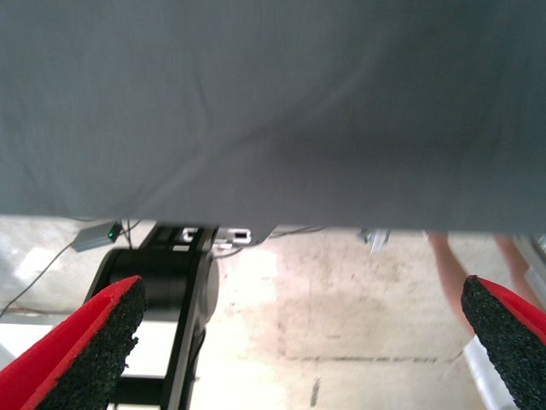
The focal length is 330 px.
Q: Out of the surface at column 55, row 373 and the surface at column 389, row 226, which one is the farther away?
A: The surface at column 389, row 226.
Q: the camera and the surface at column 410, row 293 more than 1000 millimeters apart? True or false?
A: True.
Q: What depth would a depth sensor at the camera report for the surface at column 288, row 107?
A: 174 millimeters.
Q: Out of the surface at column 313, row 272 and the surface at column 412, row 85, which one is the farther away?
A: The surface at column 313, row 272.
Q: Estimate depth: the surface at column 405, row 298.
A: 1926 millimeters.
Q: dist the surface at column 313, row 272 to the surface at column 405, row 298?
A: 605 millimeters.
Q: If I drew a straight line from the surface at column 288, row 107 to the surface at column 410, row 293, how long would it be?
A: 1955 millimeters.
